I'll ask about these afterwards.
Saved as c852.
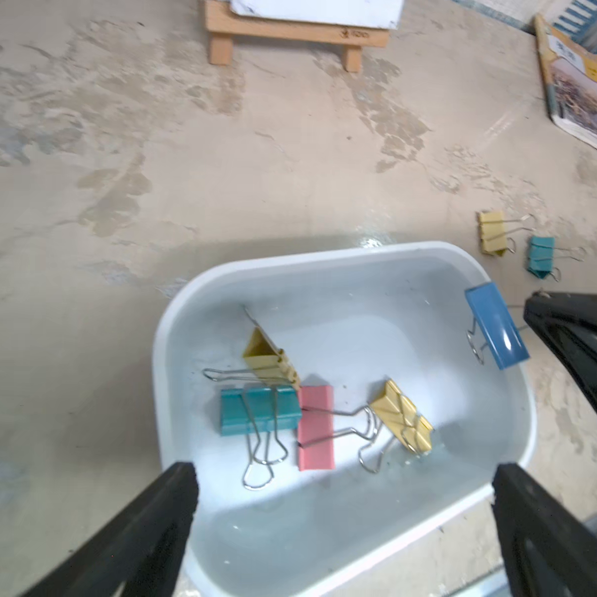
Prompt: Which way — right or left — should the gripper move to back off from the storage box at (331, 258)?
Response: right

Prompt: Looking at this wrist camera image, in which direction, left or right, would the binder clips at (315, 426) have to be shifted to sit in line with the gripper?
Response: right

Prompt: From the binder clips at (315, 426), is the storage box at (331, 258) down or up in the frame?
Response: up

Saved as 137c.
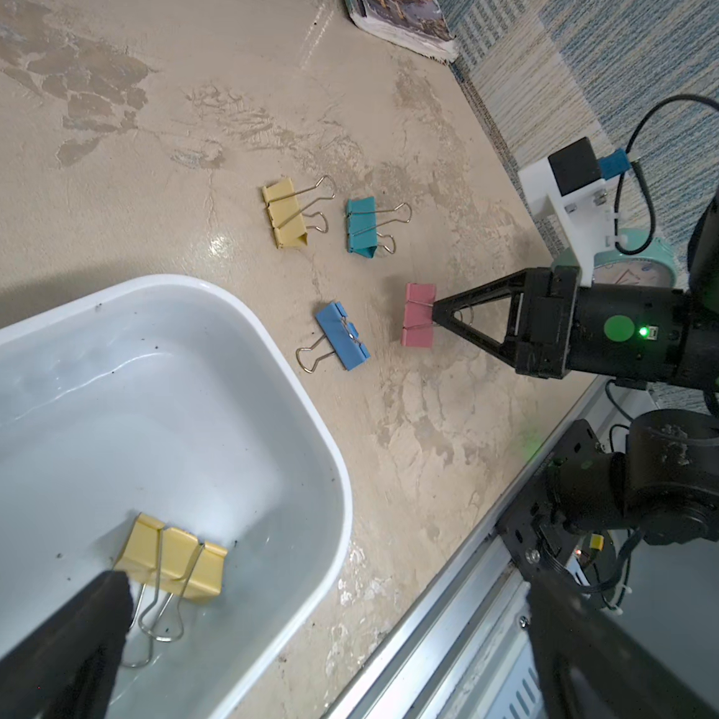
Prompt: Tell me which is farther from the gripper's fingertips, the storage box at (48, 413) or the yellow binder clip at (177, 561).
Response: storage box

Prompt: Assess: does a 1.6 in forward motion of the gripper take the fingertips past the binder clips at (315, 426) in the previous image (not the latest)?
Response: No.

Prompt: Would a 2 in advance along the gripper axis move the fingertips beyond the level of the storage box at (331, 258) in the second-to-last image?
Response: No.

